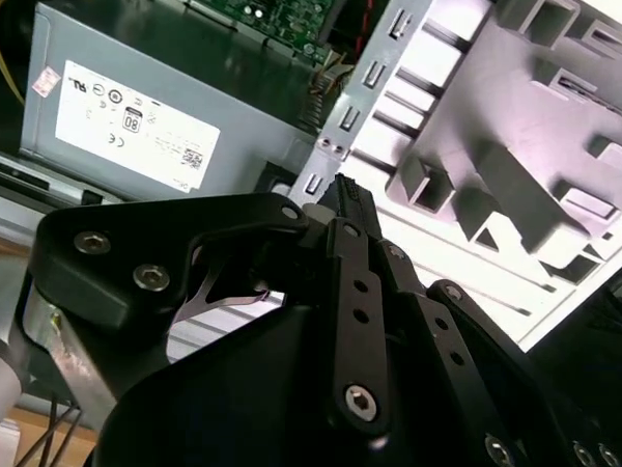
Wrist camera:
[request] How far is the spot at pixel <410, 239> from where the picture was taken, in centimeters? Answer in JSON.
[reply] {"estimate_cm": 42.0}
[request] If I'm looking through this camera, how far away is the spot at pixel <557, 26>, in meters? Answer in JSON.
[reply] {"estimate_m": 0.274}
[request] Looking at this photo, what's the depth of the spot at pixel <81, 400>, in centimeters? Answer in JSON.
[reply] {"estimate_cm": 7.5}
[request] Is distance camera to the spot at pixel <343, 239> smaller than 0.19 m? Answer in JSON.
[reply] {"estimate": true}
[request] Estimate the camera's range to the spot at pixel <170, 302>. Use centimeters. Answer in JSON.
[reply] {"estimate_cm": 7.5}
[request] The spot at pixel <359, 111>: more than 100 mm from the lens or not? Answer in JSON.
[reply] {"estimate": true}
